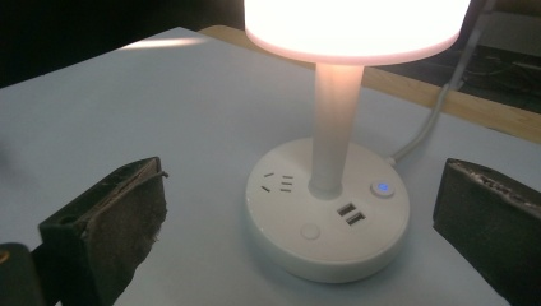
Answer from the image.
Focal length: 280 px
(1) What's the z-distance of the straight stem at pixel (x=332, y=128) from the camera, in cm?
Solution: Depth: 15.3 centimeters.
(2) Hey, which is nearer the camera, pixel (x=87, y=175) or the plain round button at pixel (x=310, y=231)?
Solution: That's the plain round button at pixel (x=310, y=231).
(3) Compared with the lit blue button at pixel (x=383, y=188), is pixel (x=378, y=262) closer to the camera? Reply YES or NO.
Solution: YES
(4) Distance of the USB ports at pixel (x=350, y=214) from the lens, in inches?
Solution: I'd estimate 7.2 inches.
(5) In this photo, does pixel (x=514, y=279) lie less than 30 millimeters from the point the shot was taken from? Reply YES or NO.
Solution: NO
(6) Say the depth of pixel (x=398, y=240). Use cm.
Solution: The depth is 17.0 centimeters.
